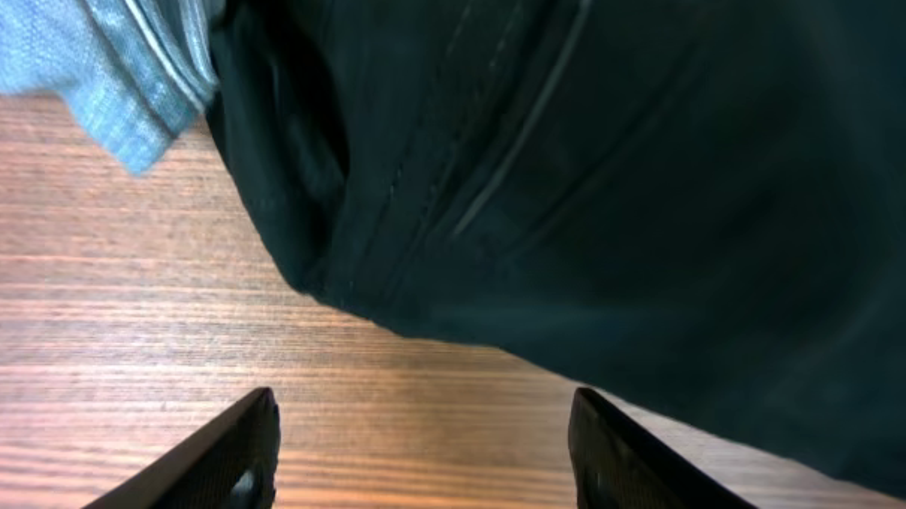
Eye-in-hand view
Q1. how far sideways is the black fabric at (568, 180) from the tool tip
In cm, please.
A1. Should be 4.1 centimetres to the right.

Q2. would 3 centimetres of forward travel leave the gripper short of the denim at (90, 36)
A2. Nope

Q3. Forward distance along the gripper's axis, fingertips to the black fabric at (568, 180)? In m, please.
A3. Close to 0.062 metres.

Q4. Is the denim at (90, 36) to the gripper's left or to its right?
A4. Left!

